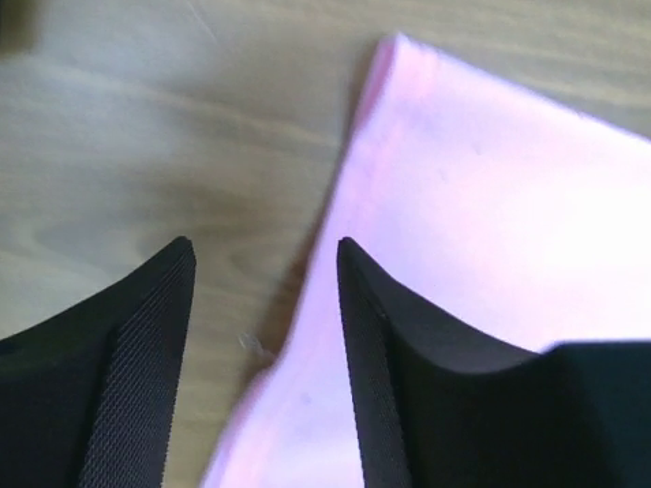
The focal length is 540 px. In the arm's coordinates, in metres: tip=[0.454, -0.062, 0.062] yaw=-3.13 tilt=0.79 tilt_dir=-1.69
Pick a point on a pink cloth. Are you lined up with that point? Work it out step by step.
Pink cloth: pixel (541, 221)
Where the gripper would land if lowered vertically: (252, 215)
Error right in the image ~ 0.114 m
Error up in the image ~ -0.005 m
Image right, in the arm's axes = (cos(yaw), sin(yaw)) = (cos(-3.13), sin(-3.13)) = (-1.000, -0.012)
Image up, in the arm's axes = (-sin(yaw), cos(yaw)) = (0.012, -1.000)
Move = error right * image right + error up * image up = 0.114 * (-1.000, -0.012) + (-0.005) * (0.012, -1.000) = (-0.114, 0.004) m
Goal = tip + move = (0.454, -0.062) + (-0.114, 0.004) = (0.340, -0.058) m
Length of the move = sqrt((-0.114)**2 + 0.004**2) = 0.114 m
Lined up (within 0.02 m)? 0.114 >= 0.02, so no
